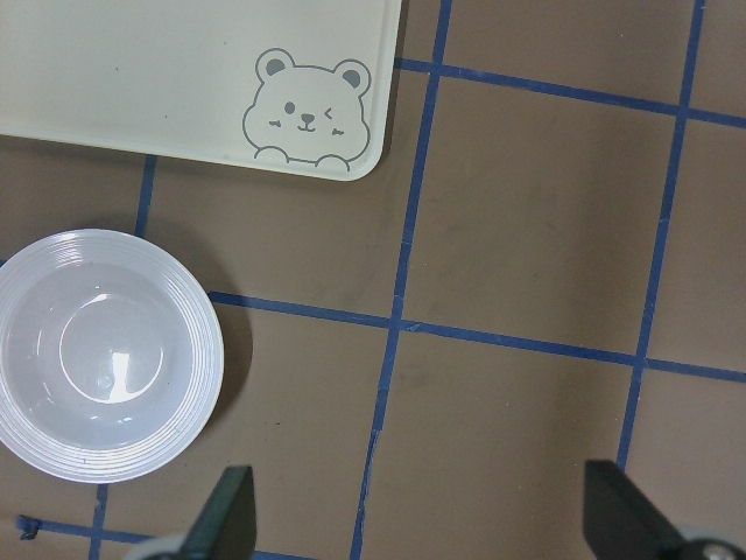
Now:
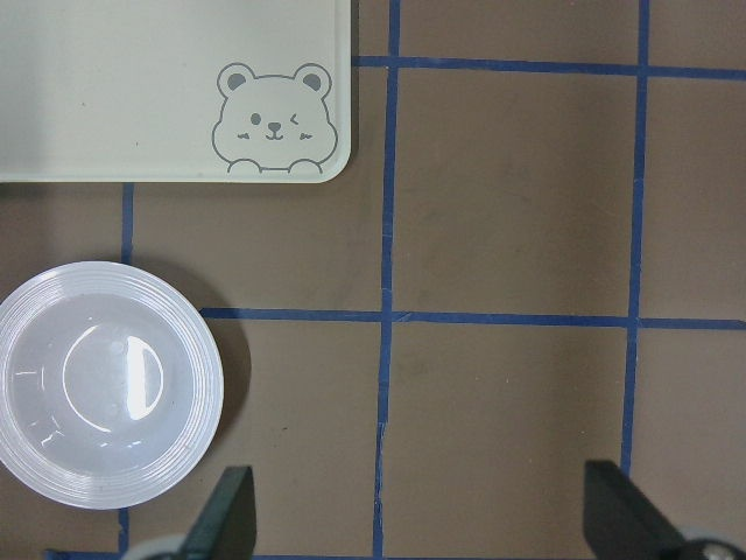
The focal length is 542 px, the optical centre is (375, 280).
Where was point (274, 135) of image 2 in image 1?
[306, 127]
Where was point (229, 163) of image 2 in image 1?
[256, 149]
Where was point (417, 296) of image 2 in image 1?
[429, 308]
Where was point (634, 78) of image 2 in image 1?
[673, 119]
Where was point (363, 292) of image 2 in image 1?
[375, 296]
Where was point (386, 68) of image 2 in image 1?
[428, 74]
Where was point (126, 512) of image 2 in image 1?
[106, 488]
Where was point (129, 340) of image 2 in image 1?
[133, 314]
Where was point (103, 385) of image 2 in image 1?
[99, 357]
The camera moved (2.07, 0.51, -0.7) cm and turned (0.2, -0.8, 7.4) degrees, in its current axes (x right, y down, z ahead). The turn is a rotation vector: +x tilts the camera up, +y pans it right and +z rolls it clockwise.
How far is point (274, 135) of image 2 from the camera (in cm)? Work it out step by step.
Same point in image 1: (306, 127)
Lens distortion: small
Without the rotation = (306, 127) rotated by (-0.2, 0.8, -7.4) degrees = (295, 139)
Shift in x = 295 - 274 = 21 px
Pixels from centre = 295 - 375 = -80 px
Depth = (focal length * move right - pixels from centre * move ahead) / shift = (542 * 2.07 - (-80) * (-0.7)) / 21 = (1121.94 - 56) / 21 = 1065.94 / 21 = 50.8 cm
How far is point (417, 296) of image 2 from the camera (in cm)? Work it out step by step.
Same point in image 1: (429, 308)
Lens distortion: small
Without the rotation = (429, 308) rotated by (-0.2, 0.8, -7.4) degrees = (440, 302)
Shift in x = 440 - 417 = 23 px
Pixels from centre = 440 - 375 = 65 px
Depth = (focal length * move right - pixels from centre * move ahead) / shift = (542 * 2.07 - 65 * (-0.7)) / 23 = (1121.94 - (-45.5)) / 23 = 1167.44 / 23 = 50.8 cm
